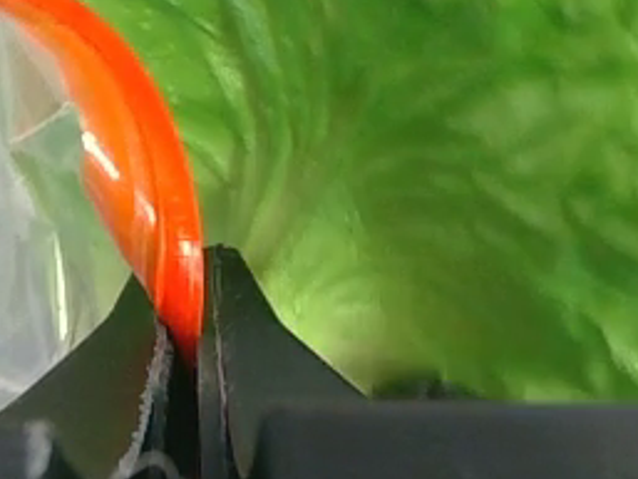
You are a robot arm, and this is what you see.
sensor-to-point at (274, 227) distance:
13.5cm.
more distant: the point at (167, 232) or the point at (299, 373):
The point at (167, 232).
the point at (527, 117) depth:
11.9cm.
